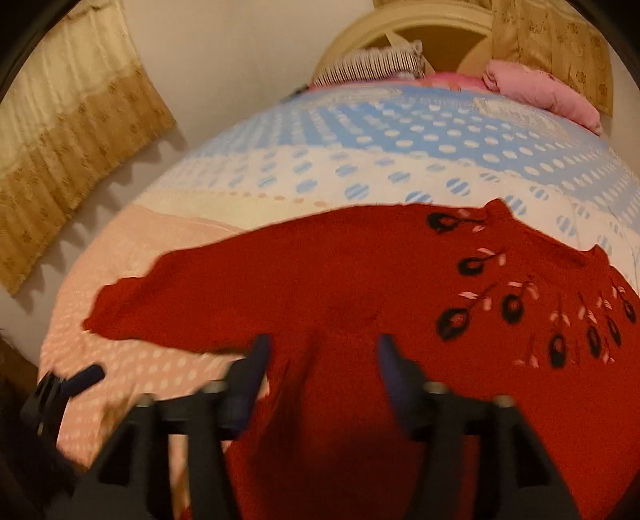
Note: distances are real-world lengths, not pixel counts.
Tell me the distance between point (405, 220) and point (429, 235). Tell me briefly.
1 inch or so.
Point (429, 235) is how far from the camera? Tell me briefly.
8 inches, roughly.
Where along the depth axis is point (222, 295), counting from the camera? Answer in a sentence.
It's 8 inches away.
